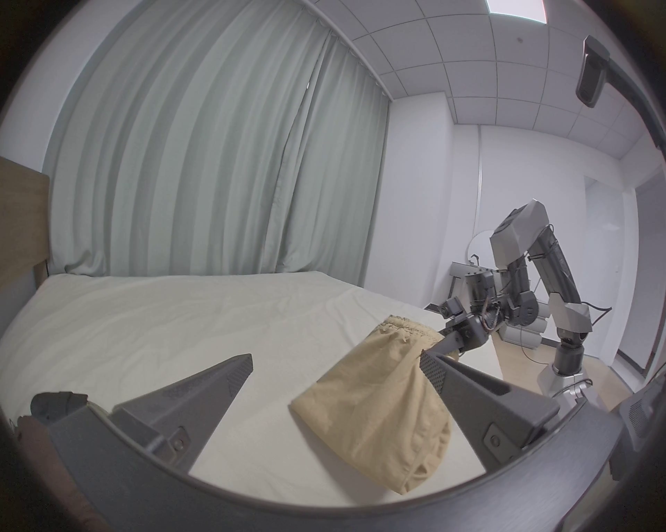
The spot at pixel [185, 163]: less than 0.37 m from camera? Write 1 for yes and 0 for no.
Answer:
0
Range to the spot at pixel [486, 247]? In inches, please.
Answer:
Close to 76.1 in.
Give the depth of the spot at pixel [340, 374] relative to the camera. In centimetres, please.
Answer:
About 28.5 cm.
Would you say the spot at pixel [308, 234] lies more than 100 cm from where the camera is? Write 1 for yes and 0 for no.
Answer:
1
